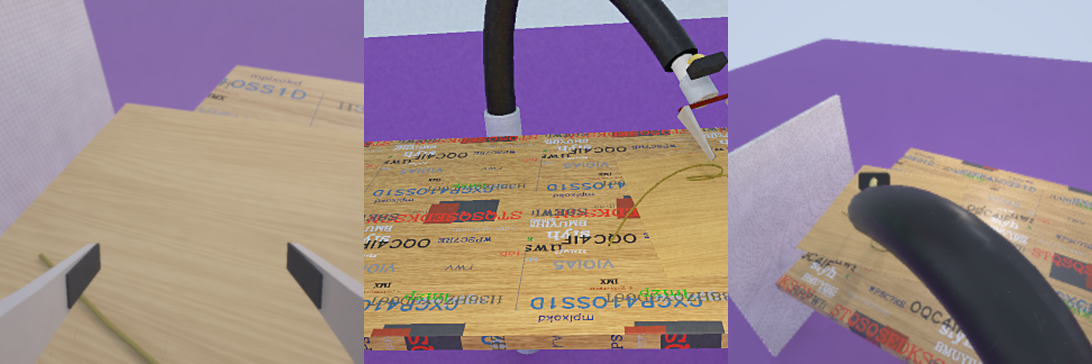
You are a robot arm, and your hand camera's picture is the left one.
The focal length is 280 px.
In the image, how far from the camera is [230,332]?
0.610 ft

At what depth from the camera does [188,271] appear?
0.219 metres

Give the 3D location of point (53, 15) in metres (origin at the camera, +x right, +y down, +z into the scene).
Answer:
(-0.234, -0.303, 0.522)

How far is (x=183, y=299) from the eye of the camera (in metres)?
0.204

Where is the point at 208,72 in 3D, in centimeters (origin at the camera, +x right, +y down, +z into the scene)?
(20.2, -84.3, 219.7)

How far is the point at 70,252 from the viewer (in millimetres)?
240

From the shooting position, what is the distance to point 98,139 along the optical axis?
0.354 meters

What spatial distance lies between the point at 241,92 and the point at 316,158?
16.6 cm

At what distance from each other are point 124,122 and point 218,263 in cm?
23.6

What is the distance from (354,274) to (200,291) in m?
0.114

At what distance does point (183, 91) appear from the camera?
2.016 meters

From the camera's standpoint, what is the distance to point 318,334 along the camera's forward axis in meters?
0.181

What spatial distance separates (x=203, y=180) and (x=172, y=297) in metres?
0.122

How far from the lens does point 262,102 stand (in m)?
0.390

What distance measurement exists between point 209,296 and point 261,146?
0.604 feet

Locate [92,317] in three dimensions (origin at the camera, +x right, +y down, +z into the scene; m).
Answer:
(-0.063, 0.095, 0.200)

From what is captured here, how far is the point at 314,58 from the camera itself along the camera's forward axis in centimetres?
224.2
